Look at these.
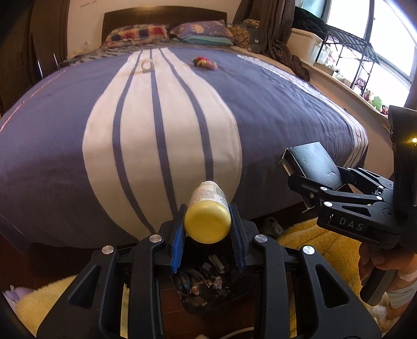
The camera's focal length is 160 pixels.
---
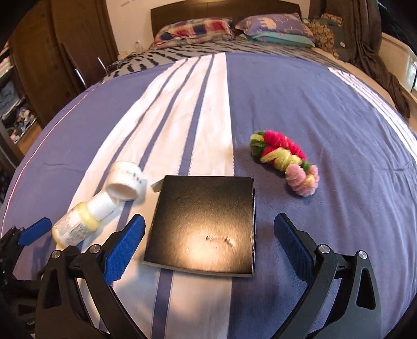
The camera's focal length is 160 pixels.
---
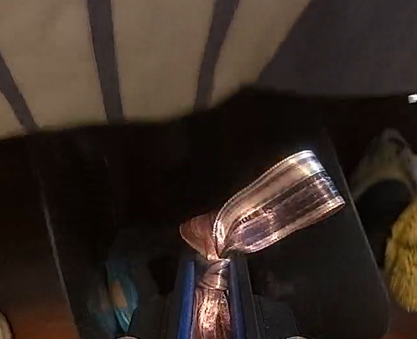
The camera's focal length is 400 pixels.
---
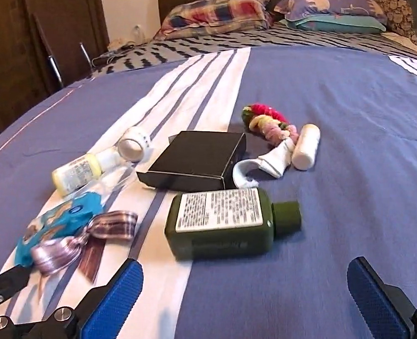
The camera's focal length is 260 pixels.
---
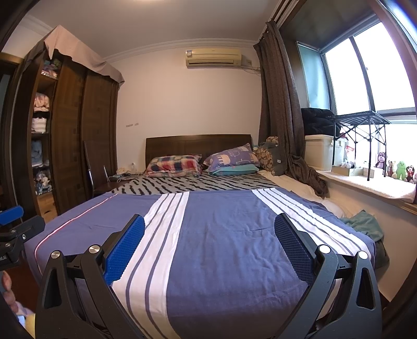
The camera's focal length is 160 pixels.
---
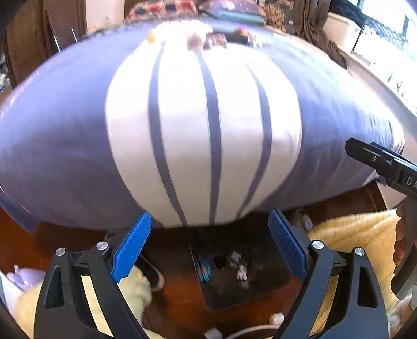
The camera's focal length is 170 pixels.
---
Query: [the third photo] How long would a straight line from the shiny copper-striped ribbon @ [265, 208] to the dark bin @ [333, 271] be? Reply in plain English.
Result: It's about 14.5 centimetres.
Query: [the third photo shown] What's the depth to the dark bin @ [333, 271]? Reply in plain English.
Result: 24.6 centimetres or so.
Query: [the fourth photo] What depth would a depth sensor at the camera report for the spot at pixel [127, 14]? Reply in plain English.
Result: Its depth is about 174.3 centimetres.
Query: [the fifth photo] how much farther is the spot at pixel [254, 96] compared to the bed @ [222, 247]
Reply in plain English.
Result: It's 165.7 centimetres farther away.
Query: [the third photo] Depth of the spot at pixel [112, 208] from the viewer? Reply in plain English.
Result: It's 42.8 centimetres away.
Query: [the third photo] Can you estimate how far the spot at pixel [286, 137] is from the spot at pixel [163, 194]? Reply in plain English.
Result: roughly 19.4 centimetres
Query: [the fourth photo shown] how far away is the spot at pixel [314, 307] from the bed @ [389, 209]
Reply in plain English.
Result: They're about 9.8 centimetres apart.
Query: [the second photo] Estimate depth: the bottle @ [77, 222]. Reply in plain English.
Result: Roughly 11.2 centimetres.
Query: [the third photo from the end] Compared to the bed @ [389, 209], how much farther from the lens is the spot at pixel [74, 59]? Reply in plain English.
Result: It's 136.6 centimetres deeper.
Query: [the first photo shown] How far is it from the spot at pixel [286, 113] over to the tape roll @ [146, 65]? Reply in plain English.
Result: Around 38.9 centimetres, point to point.
